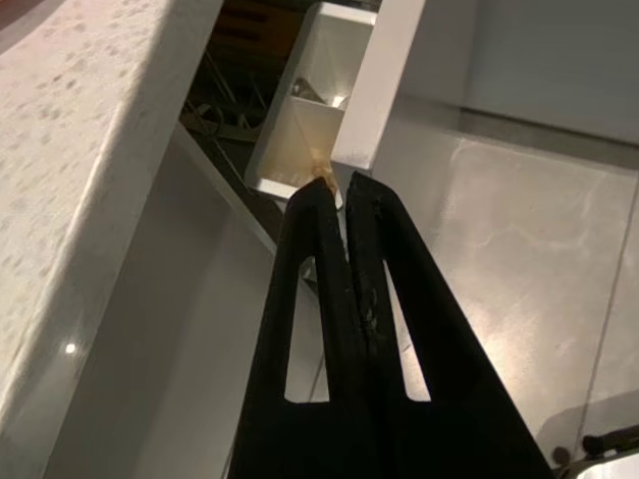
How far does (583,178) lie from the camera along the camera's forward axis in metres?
1.010

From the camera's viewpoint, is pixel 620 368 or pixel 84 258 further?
pixel 620 368

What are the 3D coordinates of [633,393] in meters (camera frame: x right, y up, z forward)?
(0.427, -0.212, 0.923)

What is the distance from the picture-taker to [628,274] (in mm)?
967

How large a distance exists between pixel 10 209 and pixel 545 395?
869 millimetres

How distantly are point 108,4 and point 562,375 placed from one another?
87.0cm

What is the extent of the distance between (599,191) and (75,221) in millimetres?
936

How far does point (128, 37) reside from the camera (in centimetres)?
22.5

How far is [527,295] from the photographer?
3.223ft

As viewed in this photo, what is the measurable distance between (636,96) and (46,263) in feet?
2.595

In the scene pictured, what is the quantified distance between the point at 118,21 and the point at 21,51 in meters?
0.037

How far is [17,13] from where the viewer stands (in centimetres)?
23.3

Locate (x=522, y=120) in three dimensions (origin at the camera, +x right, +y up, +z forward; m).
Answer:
(0.309, 0.183, 1.038)

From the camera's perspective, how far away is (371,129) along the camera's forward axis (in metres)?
0.265

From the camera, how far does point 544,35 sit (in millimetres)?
750

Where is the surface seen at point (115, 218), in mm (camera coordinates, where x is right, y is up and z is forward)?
(-73, 7, 228)

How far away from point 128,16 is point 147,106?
3.2 centimetres

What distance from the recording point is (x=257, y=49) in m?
0.525

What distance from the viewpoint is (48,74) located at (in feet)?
0.738
